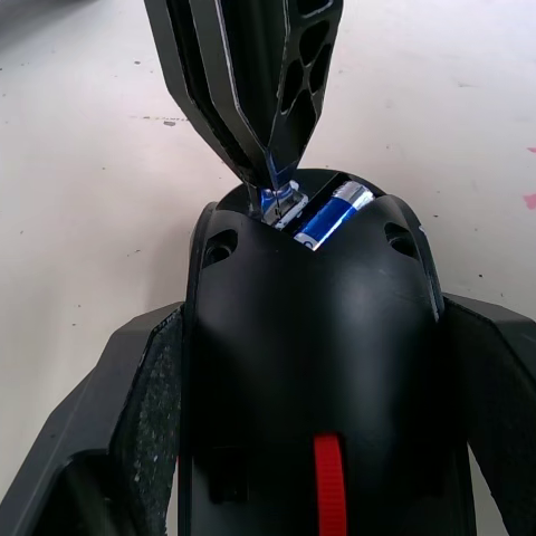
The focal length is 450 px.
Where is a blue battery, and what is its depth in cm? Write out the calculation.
Location: (351, 195)
Edges: (300, 242), (363, 186)
Size in pixels = sqrt((363 - 300)^2 + (242 - 186)^2) = 84 px
Actual size ≈ 2.0 cm
Depth = focal length * actual size / size in pixels = 450 * 2.0 / 84 = 10.7 cm
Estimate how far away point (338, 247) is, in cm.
9.9
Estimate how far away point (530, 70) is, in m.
0.17
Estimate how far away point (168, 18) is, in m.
0.07
